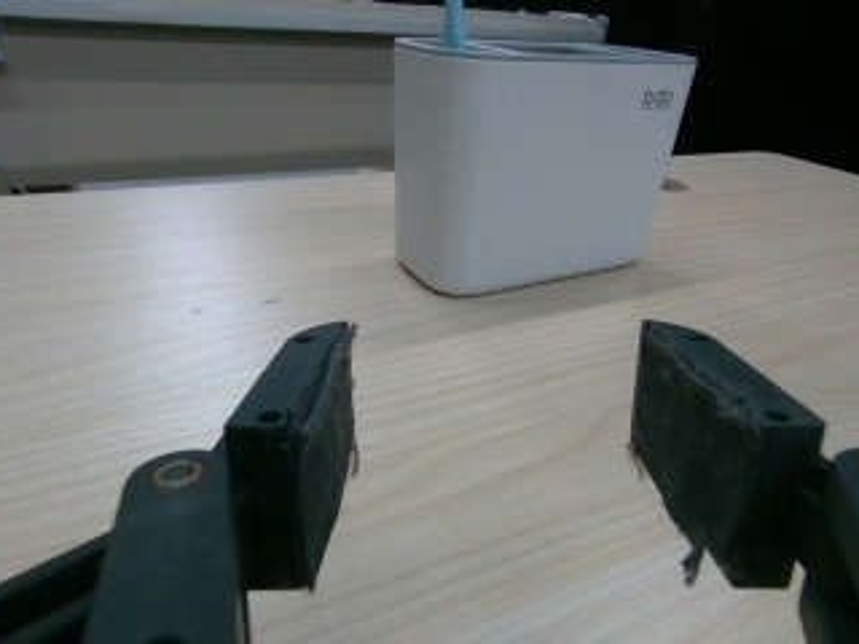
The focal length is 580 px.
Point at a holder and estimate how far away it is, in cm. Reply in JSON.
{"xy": [538, 162], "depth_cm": 26.9}
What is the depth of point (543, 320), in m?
0.276
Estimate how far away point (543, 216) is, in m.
0.287
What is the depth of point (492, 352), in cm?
24.9
